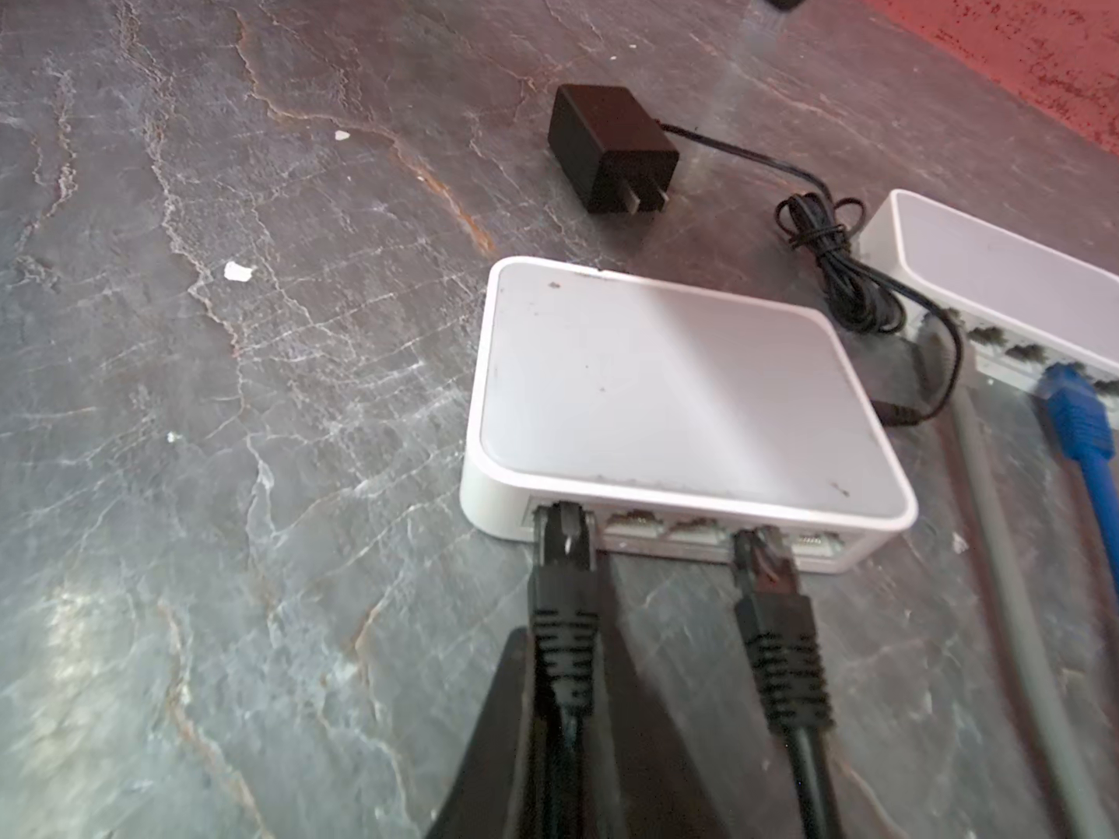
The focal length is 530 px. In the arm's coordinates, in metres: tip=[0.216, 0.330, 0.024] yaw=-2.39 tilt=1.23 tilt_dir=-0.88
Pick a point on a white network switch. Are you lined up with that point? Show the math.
White network switch: pixel (675, 405)
Spot straight below the gripper: (549, 658)
Error right in the picture ≈ 0.028 m
Error up in the picture ≈ 0.049 m
Picture right, in the arm's axes = (cos(yaw), sin(yaw)) = (cos(-2.39), sin(-2.39)) = (-0.731, -0.683)
Picture up, in the arm's axes = (-sin(yaw), cos(yaw)) = (0.683, -0.731)
Move = error right × picture right + error up × picture up = 0.028 × (-0.731, -0.683) + 0.049 × (0.683, -0.731) = (0.013, -0.055) m
Target = tip + move = (0.216, 0.330) + (0.013, -0.055) = (0.229, 0.275) m
Distance to move = √(0.013² + (-0.055)²) = 0.057 m
Lined up (within 0.02 m)? 0.057 ≥ 0.02, so no
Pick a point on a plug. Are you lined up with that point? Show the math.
Plug: pixel (613, 149)
Spot straight below the gripper: (549, 658)
Error right in the picture ≈ 0.021 m
Error up in the picture ≈ 0.157 m
Picture right, in the arm's axes = (cos(yaw), sin(yaw)) = (cos(-2.39), sin(-2.39)) = (-0.731, -0.683)
Picture up, in the arm's axes = (-sin(yaw), cos(yaw)) = (0.683, -0.731)
Move = error right × picture right + error up × picture up = 0.021 × (-0.731, -0.683) + 0.157 × (0.683, -0.731) = (0.092, -0.129) m
Target = tip + move = (0.216, 0.330) + (0.092, -0.129) = (0.308, 0.201) m
Distance to move = √(0.092² + (-0.129)²) = 0.158 m
Lined up (within 0.02 m)? 0.158 ≥ 0.02, so no
